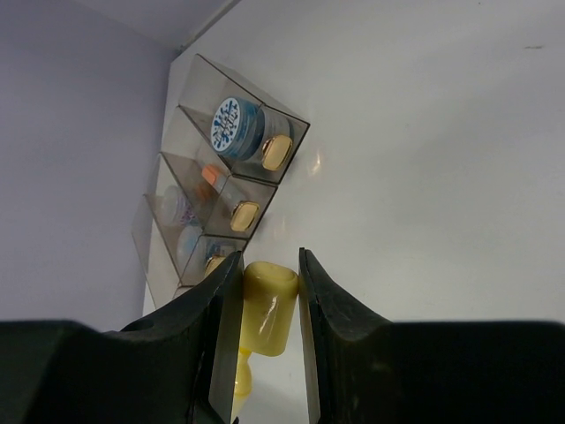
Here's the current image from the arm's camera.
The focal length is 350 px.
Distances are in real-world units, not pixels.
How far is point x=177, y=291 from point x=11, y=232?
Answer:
356mm
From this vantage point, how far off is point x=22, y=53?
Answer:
586mm
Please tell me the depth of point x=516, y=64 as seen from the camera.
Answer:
230mm
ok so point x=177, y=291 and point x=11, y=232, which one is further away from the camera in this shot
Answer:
point x=11, y=232
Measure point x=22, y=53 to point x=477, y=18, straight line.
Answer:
687mm
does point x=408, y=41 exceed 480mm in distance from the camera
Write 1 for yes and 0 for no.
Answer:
0
